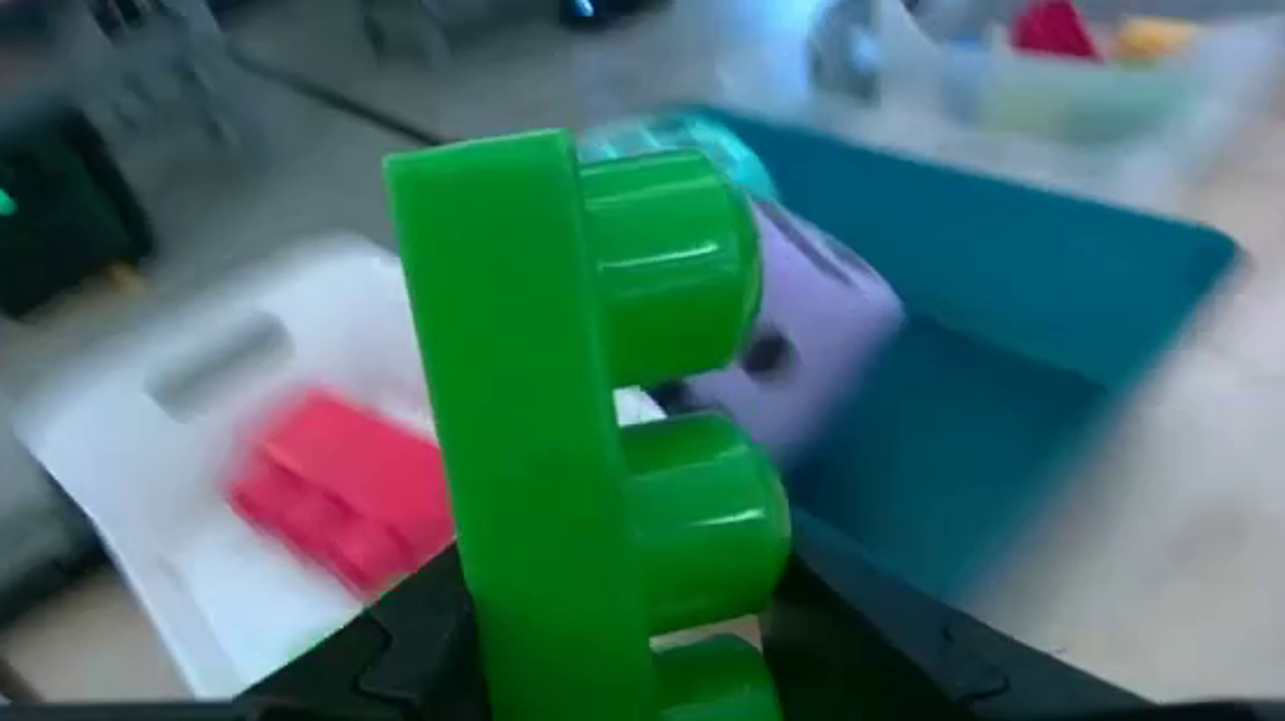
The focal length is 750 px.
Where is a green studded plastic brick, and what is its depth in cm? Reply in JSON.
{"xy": [583, 279], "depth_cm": 7.4}
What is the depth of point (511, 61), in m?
3.300
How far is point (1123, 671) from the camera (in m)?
0.215
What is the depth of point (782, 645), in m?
0.093
